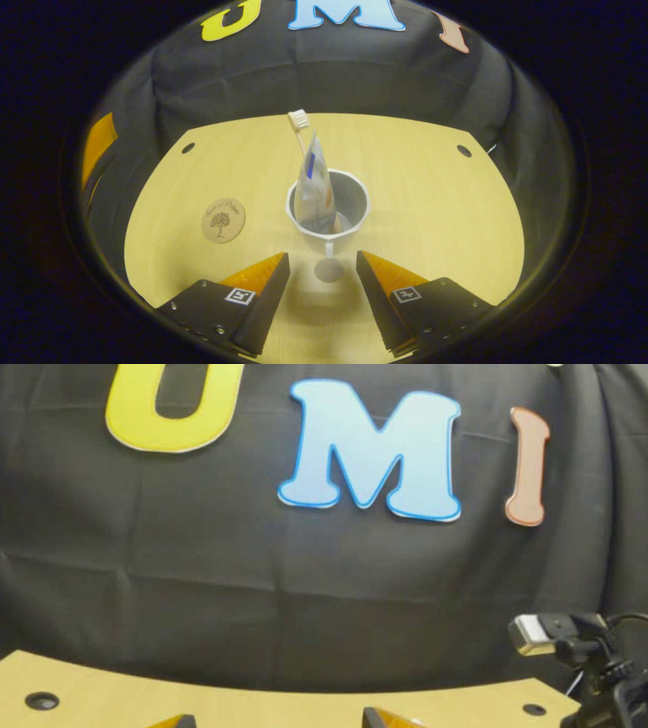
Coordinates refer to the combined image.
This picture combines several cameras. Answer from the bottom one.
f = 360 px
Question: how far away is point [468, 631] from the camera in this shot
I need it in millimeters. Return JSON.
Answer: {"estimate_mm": 826}

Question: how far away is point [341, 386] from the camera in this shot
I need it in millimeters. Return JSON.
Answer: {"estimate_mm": 784}

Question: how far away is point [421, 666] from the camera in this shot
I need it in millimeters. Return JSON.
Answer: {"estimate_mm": 809}

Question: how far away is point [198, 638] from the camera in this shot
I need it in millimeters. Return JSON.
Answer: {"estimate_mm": 729}

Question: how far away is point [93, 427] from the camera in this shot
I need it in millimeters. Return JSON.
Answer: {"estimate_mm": 676}

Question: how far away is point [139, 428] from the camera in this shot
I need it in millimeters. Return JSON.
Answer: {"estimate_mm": 708}

